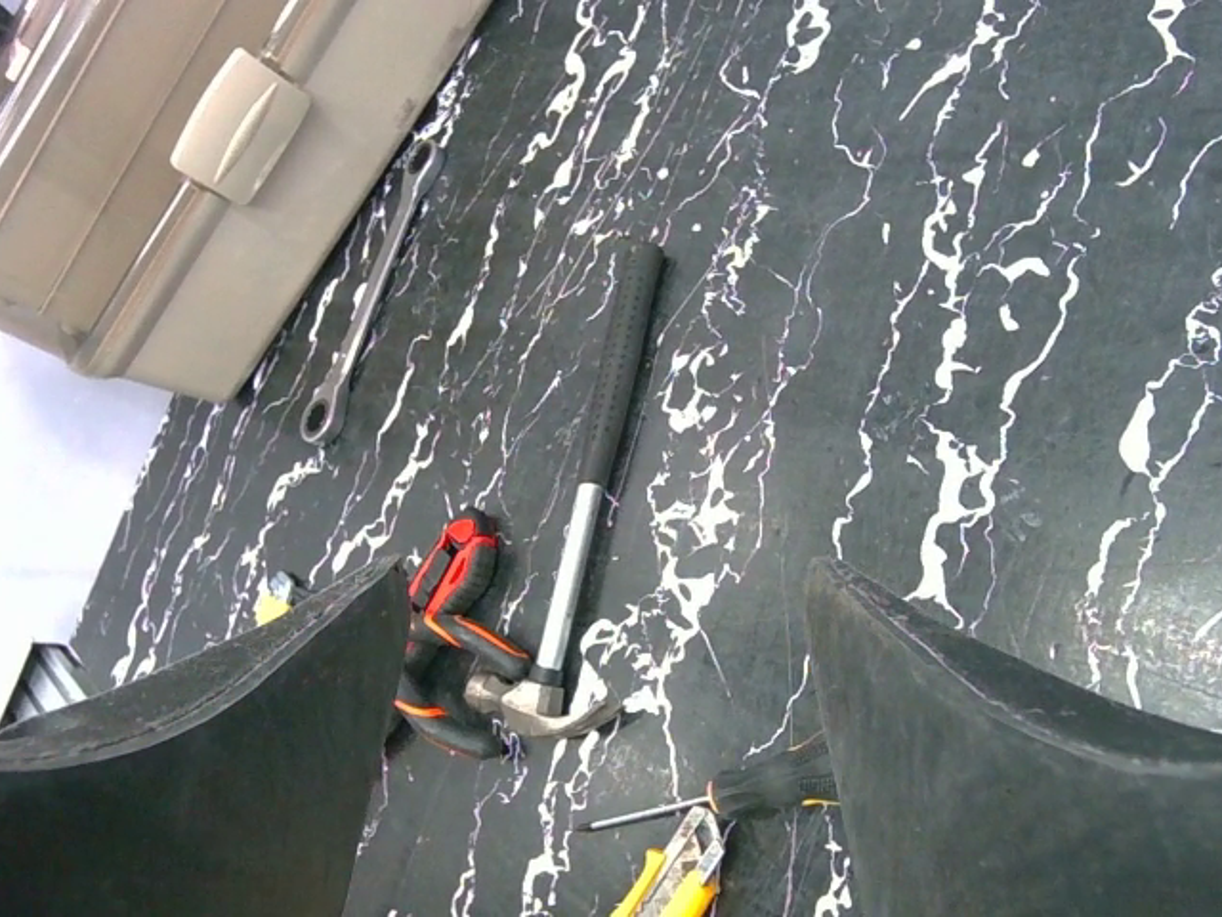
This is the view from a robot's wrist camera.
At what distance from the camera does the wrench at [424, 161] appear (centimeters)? 58 centimeters, roughly.
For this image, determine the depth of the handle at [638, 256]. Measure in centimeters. 42 centimeters from the camera.
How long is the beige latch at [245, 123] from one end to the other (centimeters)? Roughly 9 centimeters at its longest.
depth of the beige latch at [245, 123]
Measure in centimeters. The camera is 53 centimeters from the beige latch at [245, 123].
